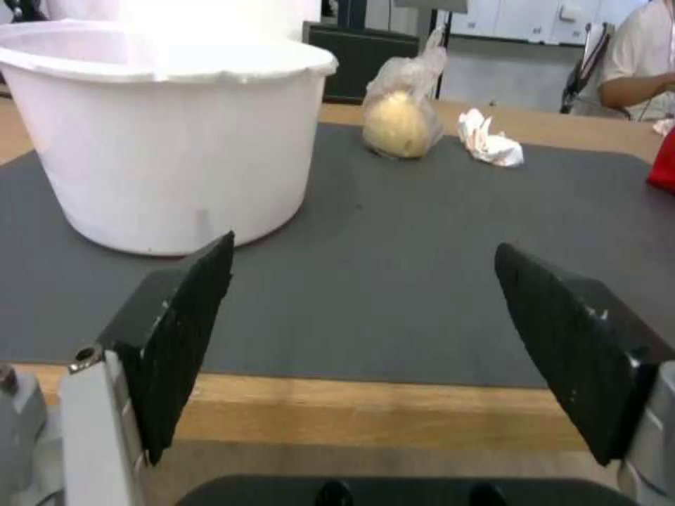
(1) Range to the point at (458, 392) in metres?
Solution: The depth of the point at (458, 392) is 0.171 m.
(2) Is the point at (160, 396) nearer to the camera than the point at (335, 48), or the other way round?
Solution: The point at (335, 48) and the point at (160, 396) differ in depth, and the closer of them is the point at (160, 396).
(3) Say the depth of the point at (304, 72). (Unit: metres)
Solution: From where the picture was taken, the point at (304, 72) is about 0.218 m away.
(4) What is the depth value of the point at (413, 105) in metres?
Solution: The point at (413, 105) sits 0.384 m from the camera.
(5) Would you say the point at (198, 145) lies more than 0.12 m from where the camera is?
Solution: yep
(6) Guess how far the point at (336, 144) is from the lens. (Unit: metres)
Solution: In this image, the depth of the point at (336, 144) is roughly 0.443 m.
